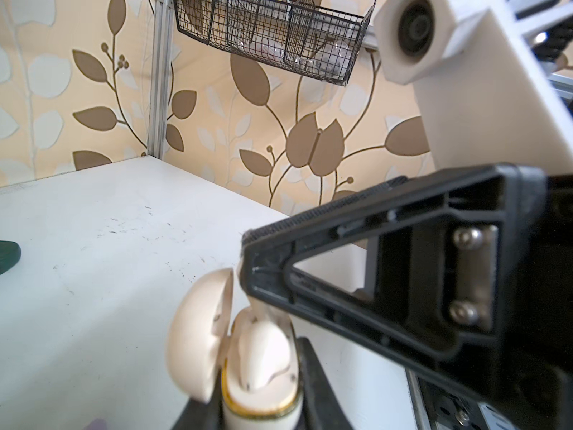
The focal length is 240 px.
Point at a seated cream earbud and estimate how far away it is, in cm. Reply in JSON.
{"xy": [262, 344], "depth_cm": 6.6}
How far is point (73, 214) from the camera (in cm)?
40.9
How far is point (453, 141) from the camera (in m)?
0.101
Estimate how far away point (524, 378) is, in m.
0.063
